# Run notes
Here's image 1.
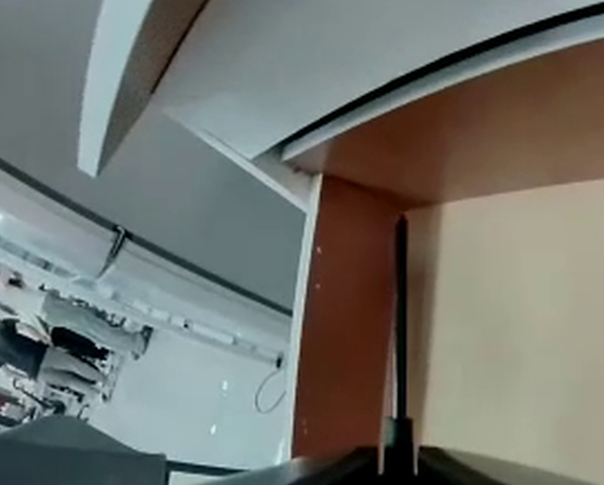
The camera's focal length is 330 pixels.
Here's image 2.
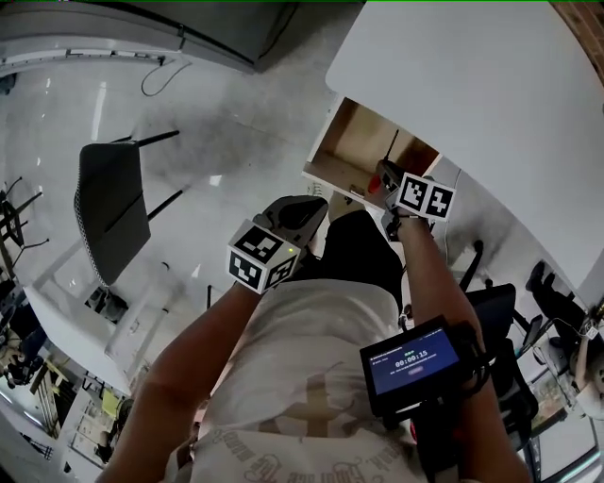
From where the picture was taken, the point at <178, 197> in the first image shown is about 57 cm away.
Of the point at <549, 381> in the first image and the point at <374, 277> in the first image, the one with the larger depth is the point at <374, 277> in the first image.
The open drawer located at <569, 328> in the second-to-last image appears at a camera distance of 16 cm.
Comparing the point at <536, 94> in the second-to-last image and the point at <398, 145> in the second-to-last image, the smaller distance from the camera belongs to the point at <536, 94> in the second-to-last image.
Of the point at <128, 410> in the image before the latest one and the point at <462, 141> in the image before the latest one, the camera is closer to the point at <462, 141> in the image before the latest one.
